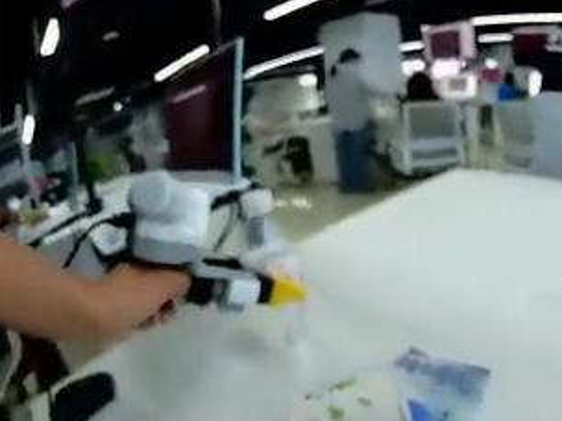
Estimate the real-world distance between the spot at pixel (111, 318) and the spot at pixel (328, 366). Answer in a sentence. Going straight from the spot at pixel (111, 318) to the spot at pixel (328, 366) covers 22.5 cm.
camera to the spot at pixel (111, 318) distance pls
Answer in a sentence. The range from the camera to the spot at pixel (111, 318) is 28.0 cm.
Farther one, the spot at pixel (328, 366) or the spot at pixel (148, 156)? Answer in a sentence. Between the spot at pixel (328, 366) and the spot at pixel (148, 156), the more distant from the lens is the spot at pixel (148, 156).
Is the spot at pixel (270, 2) farther from the camera than the spot at pixel (479, 288), or is it the other way around? Answer in a sentence. Given the spot at pixel (270, 2) and the spot at pixel (479, 288), the farther one from the lens is the spot at pixel (270, 2).
Along the viewing direction, how far away is the spot at pixel (542, 346)? Answer in a sentence. Looking through the camera, the spot at pixel (542, 346) is about 31.5 cm away.
Let me know the depth of the spot at pixel (381, 58). Answer in a sentence. From the viewpoint of this photo, the spot at pixel (381, 58) is 507.7 cm away.
